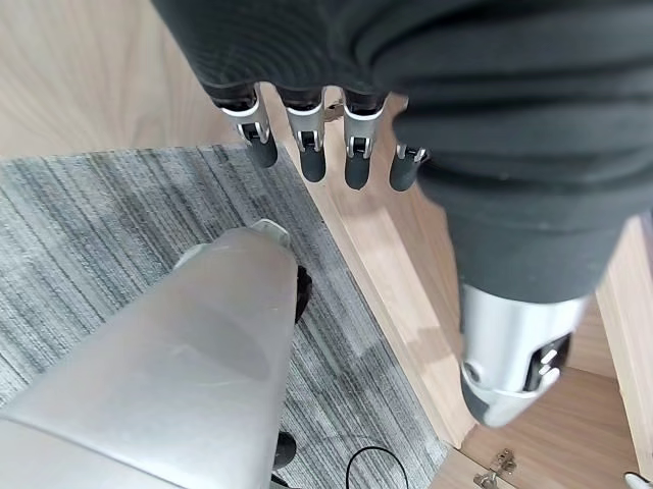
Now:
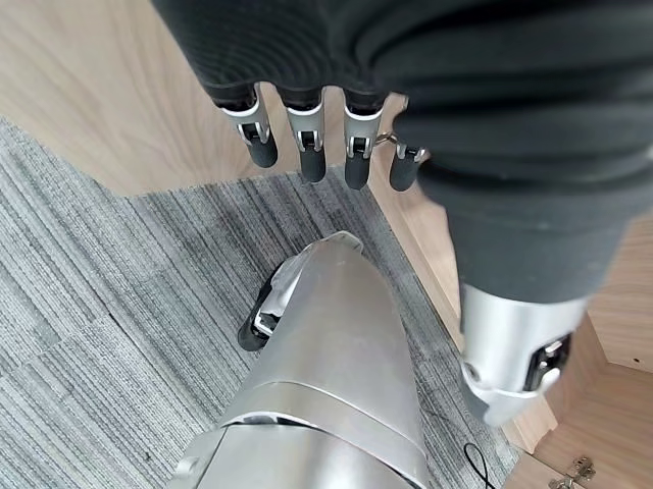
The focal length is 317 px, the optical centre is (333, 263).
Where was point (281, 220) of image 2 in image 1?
[192, 203]
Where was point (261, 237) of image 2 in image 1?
[167, 222]
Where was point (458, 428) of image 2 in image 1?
[388, 426]
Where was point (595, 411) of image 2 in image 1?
hidden
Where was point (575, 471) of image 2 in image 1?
[498, 465]
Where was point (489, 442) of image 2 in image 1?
[419, 439]
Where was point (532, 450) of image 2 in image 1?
[459, 445]
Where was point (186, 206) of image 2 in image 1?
[65, 179]
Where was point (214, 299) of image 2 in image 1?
[104, 294]
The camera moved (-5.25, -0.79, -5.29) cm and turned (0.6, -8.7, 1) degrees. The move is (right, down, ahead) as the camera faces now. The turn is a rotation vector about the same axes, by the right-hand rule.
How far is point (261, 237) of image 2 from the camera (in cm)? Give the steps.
Same point in image 1: (167, 222)
Lens distortion: small
Corrected for the turn = (167, 222) rotated by (-0.6, 8.7, -1) degrees = (224, 230)
Shift in x = 224 - 261 = -37 px
Pixels from centre = 224 - 333 = -109 px
Depth = (focal length × move right - pixels from centre × move ahead) / shift = (317 × (-5.25) - (-109) × (-5.29)) / (-37) = (-1664.25 - 576.61) / (-37) = -2240.86 / (-37) = 60.6 cm
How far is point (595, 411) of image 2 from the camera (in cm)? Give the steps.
Same point in image 1: hidden, so can't triangulate
Depth ≈ 75.0 cm
